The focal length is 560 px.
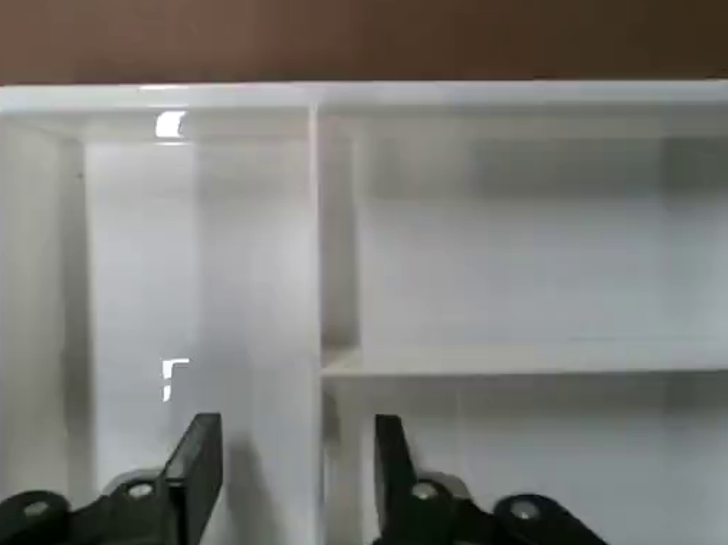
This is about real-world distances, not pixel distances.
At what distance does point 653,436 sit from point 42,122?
0.202 meters

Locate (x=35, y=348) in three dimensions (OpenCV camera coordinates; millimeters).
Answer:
(-91, 21, 149)

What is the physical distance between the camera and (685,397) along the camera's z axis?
179 mm

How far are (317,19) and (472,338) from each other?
11.0 cm

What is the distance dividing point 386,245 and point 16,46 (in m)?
0.130

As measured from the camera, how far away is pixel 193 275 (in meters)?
0.167

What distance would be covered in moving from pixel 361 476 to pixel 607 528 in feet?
0.257

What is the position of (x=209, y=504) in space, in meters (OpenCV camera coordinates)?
(-0.038, 0.057, 0.135)

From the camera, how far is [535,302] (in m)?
0.175

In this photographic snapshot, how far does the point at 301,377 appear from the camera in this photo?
17.0cm

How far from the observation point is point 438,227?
172mm

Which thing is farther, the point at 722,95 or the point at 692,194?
the point at 692,194

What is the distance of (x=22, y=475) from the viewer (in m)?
0.145

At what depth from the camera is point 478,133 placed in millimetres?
170

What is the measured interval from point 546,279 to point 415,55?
3.16 inches

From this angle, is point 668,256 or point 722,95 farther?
point 668,256

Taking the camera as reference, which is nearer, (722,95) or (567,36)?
(722,95)

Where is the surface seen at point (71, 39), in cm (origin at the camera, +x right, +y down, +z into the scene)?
(-9.1, -7.3, 16.5)

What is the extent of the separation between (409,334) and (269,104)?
7.9cm

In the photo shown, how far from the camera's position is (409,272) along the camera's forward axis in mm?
172

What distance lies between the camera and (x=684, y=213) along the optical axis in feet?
0.581
